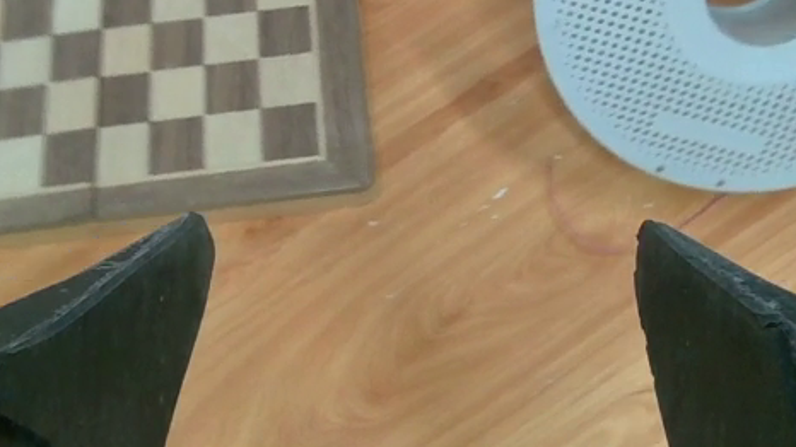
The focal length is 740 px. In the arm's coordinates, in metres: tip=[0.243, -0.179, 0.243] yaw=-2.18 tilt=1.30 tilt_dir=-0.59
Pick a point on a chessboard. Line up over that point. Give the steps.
Chessboard: pixel (108, 74)
Spot straight below the gripper: (446, 376)
Offset right in the image ~ -0.184 m
Offset up in the image ~ 0.154 m
Image right, in the arm's axes = (cos(yaw), sin(yaw)) = (cos(-2.18), sin(-2.18)) = (-0.572, -0.820)
Image up, in the arm's axes = (-sin(yaw), cos(yaw)) = (0.820, -0.572)
Move = offset right * image right + offset up * image up = -0.184 * (-0.572, -0.820) + 0.154 * (0.820, -0.572) = (0.232, 0.063) m
Goal = tip + move = (0.243, -0.179) + (0.232, 0.063) = (0.475, -0.116) m
Length of the move = sqrt(0.232**2 + 0.063**2) = 0.240 m
Lined up already (within 0.02 m)? 0.240 >= 0.02, so no
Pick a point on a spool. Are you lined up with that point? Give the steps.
Spool: pixel (752, 96)
Spot straight below the gripper: (446, 376)
Offset right in the image ~ 0.142 m
Offset up in the image ~ 0.115 m
Image right, in the arm's axes = (cos(yaw), sin(yaw)) = (cos(-2.18), sin(-2.18)) = (-0.572, -0.820)
Image up, in the arm's axes = (-sin(yaw), cos(yaw)) = (0.820, -0.572)
Move = offset right * image right + offset up * image up = 0.142 * (-0.572, -0.820) + 0.115 * (0.820, -0.572) = (0.013, -0.182) m
Goal = tip + move = (0.243, -0.179) + (0.013, -0.182) = (0.256, -0.361) m
Length of the move = sqrt(0.013**2 + (-0.182)**2) = 0.182 m
Lined up (within 0.02 m)? 0.182 >= 0.02, so no
